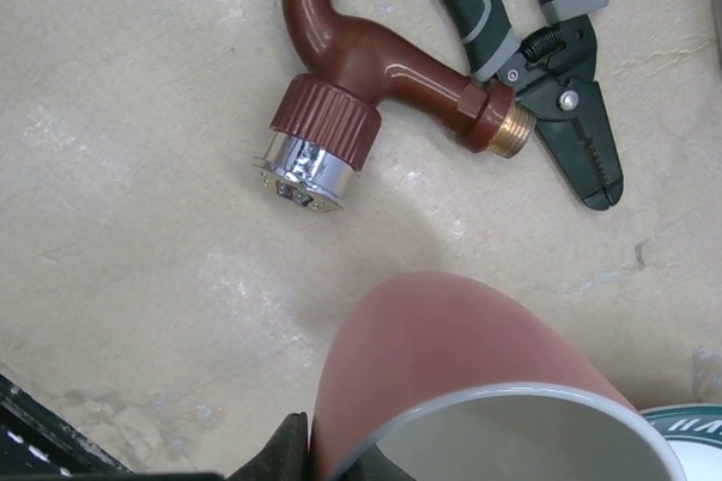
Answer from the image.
### Along the tool's pointing axis, how far past the tip is the brown tap fitting @ [368, 68] in centimetres? Number only.
10.5

### need to line the fingers up with the brown tap fitting @ [368, 68], which way, left or right?
right

